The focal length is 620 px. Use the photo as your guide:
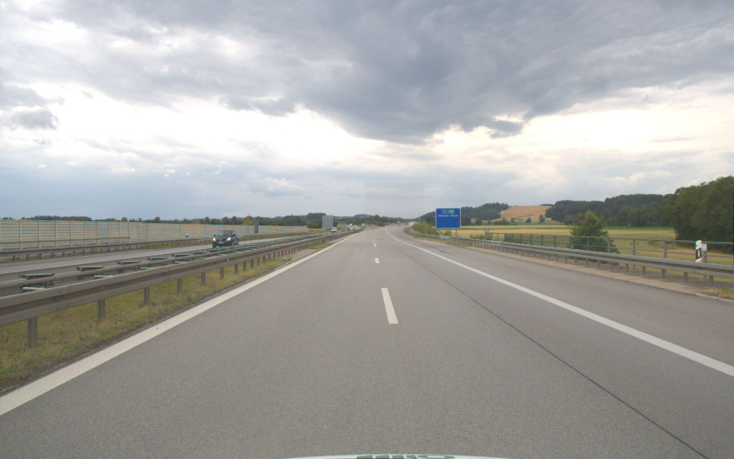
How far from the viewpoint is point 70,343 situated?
311 inches

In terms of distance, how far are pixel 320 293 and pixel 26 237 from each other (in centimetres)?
2799

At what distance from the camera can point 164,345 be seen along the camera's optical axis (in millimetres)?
7982

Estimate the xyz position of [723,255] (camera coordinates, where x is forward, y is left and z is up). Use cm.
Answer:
(1743, -990, -80)

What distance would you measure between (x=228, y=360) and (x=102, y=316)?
382 cm

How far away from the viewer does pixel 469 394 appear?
19.0 ft

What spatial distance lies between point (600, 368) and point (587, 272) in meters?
17.2

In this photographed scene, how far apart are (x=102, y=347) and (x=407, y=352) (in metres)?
3.91

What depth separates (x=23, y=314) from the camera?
6.84m

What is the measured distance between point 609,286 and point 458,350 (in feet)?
37.2

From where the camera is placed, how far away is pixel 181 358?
735 centimetres

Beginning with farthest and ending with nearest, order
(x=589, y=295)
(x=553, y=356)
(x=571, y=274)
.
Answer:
(x=571, y=274), (x=589, y=295), (x=553, y=356)

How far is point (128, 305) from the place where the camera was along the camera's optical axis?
1153cm

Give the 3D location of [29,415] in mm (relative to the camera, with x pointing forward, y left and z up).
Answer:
(5064, 2818, -1484)

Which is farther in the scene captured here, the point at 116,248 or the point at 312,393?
the point at 116,248

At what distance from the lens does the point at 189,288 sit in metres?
15.1

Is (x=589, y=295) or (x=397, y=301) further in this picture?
(x=589, y=295)

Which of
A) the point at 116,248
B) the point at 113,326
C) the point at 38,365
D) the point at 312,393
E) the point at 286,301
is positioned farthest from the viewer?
the point at 116,248

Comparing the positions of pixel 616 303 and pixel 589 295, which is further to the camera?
pixel 589 295

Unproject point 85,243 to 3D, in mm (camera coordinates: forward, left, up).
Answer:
(42941, 20006, -1158)

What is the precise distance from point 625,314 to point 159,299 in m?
9.35

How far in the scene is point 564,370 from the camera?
6767 millimetres

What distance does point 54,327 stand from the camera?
888 centimetres
